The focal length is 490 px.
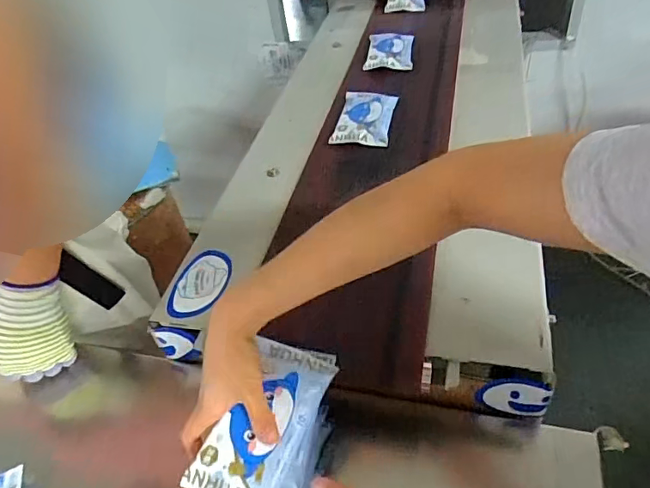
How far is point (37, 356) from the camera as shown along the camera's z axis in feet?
1.849

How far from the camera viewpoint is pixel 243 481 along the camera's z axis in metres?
0.396

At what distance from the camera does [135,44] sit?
129.1 cm

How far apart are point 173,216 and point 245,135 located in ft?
1.593

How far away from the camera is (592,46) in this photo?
4.010 feet

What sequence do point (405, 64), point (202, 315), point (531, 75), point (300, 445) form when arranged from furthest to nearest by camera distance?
point (531, 75), point (405, 64), point (202, 315), point (300, 445)

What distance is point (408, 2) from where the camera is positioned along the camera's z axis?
1.092m

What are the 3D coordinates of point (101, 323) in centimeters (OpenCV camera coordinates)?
(-30.0, 10.7, 66.3)

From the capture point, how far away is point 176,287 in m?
0.572

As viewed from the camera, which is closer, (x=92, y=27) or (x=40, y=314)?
(x=40, y=314)

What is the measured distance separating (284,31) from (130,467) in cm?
111.3

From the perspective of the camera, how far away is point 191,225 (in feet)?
5.910

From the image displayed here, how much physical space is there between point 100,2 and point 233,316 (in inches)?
44.12

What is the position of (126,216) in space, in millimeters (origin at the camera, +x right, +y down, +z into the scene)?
(-444, -62, 1104)

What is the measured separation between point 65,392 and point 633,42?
145.0 centimetres

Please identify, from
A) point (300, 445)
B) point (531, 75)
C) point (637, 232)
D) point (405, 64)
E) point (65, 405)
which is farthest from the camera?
point (531, 75)

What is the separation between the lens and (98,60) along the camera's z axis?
1306 millimetres

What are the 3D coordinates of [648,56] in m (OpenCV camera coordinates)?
(0.846, -0.490, 1.264)

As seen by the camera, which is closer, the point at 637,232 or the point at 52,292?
the point at 637,232

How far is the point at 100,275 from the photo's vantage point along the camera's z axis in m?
0.631

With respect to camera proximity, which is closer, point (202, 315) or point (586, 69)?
point (202, 315)

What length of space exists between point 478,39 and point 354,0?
31.4cm

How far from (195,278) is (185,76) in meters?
0.978
